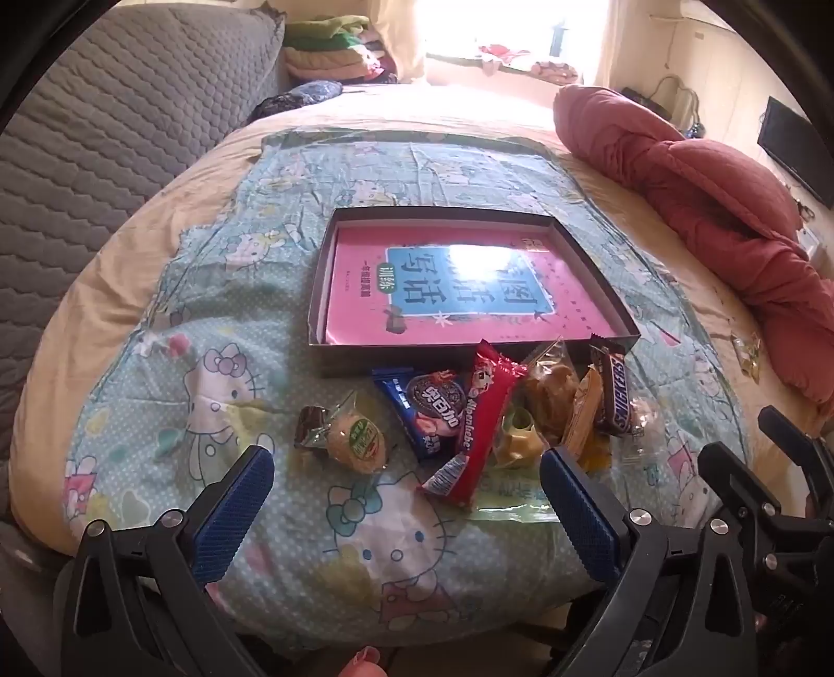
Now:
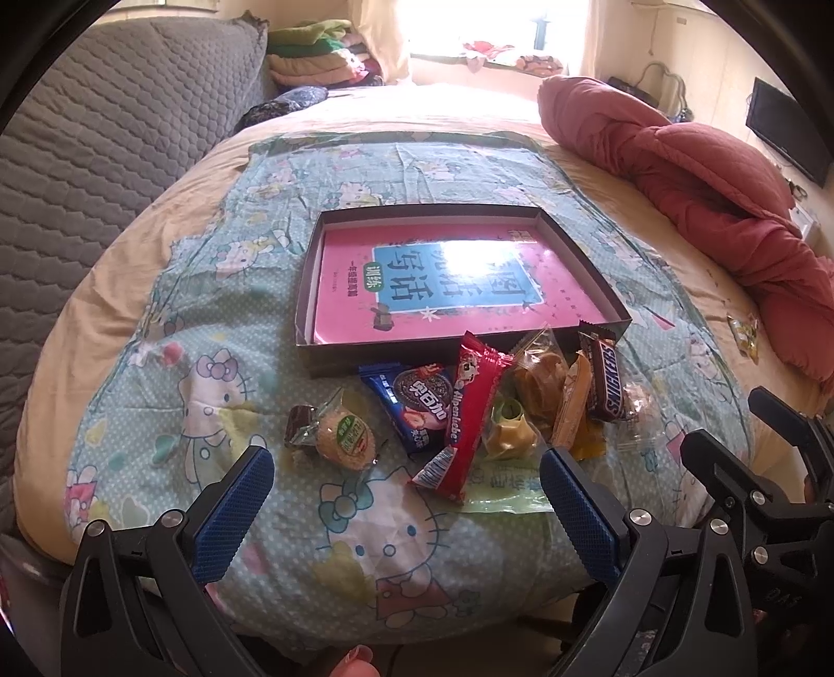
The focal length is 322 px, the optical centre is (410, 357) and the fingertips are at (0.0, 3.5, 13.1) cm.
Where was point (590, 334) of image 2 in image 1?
[601, 347]
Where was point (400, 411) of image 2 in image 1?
[412, 417]
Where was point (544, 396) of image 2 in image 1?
[554, 407]
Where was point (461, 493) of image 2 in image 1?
[470, 501]
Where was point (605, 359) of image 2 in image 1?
[614, 374]
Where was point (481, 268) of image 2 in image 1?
[494, 275]
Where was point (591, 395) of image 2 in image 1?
[600, 408]
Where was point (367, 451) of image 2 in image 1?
[378, 455]
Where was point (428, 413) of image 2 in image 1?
[440, 420]
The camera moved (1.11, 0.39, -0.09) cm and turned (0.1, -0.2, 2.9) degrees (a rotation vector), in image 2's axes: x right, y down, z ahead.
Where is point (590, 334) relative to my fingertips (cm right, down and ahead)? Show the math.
Match in image 1: (601, 347)
Lens distortion: too large to triangulate
Estimated depth ≈ 23.4 cm
Right of the camera ≈ 14.7 cm
Down from the camera ≈ -1.9 cm
From the fingertips = (right, down, depth) − fingertips = (14.7, -1.9, 23.4) − (0.0, 3.5, 13.1) = (14.7, -5.4, 10.3) cm
Between the fingers? no
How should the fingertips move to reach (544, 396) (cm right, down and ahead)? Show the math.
Match in image 1: (554, 407)
Lens distortion: too large to triangulate
Estimated depth ≈ 21.8 cm
Right of the camera ≈ 9.7 cm
Down from the camera ≈ 2.8 cm
From the fingertips = (right, down, depth) − fingertips = (9.7, 2.8, 21.8) − (0.0, 3.5, 13.1) = (9.7, -0.7, 8.7) cm
Between the fingers? no
